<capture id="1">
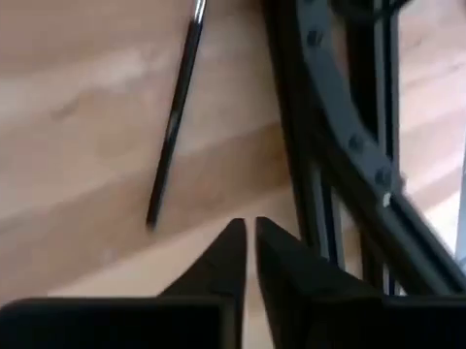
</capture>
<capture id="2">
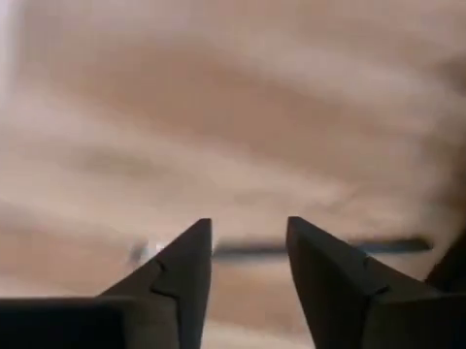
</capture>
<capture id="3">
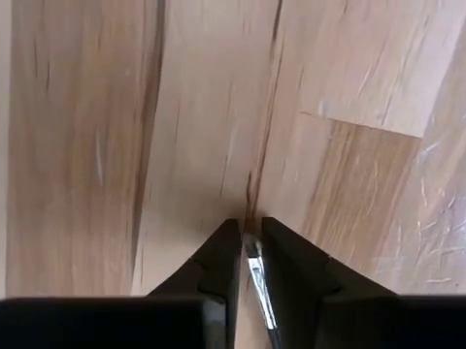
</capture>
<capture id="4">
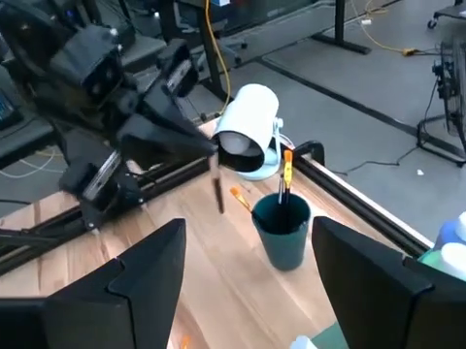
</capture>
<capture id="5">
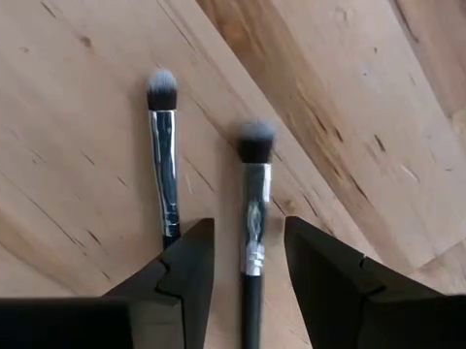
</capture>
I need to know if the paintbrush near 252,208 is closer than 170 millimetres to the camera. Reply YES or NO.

YES

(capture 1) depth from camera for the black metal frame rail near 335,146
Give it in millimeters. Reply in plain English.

Somewhere near 143 millimetres.

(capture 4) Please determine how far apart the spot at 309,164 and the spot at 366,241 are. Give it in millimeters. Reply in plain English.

About 578 millimetres.

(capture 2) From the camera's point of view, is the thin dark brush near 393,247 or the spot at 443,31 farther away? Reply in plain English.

The thin dark brush near 393,247, I'd say.

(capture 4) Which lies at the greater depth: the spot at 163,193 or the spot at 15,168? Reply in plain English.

It would be the spot at 15,168.

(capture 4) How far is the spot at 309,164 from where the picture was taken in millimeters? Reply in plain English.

It's about 649 millimetres away.

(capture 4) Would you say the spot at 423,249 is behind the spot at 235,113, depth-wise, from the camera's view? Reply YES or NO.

NO

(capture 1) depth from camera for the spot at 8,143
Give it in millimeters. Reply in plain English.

I'd estimate 125 millimetres.

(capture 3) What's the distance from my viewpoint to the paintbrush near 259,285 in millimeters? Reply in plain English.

About 101 millimetres.

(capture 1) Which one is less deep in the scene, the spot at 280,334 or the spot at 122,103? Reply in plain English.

It's the spot at 280,334.

